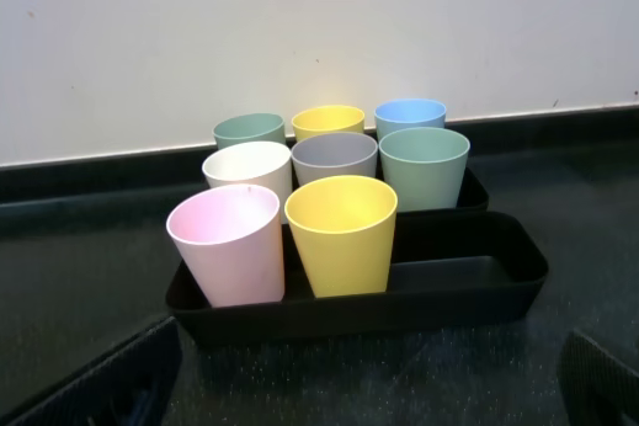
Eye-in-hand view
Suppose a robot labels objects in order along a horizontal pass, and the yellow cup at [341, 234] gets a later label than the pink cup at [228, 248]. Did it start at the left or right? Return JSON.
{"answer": "left"}
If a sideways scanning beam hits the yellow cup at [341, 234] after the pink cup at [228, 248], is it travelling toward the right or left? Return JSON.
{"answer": "right"}
